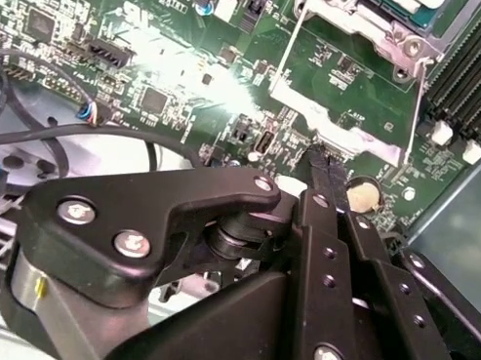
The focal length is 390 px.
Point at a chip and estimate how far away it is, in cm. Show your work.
Pixel: (153, 101)
Edge pixels: (142, 97), (164, 106)
Size in the image = sqrt((164 - 142)**2 + (106 - 97)**2) = 24 px
True size ~ 1.1 cm
Distance = focal length * true size / size in the image = 390 * 1.1 / 24 = 17.9 cm
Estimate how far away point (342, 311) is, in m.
0.08
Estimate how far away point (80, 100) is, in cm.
19.2
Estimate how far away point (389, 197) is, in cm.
22.6
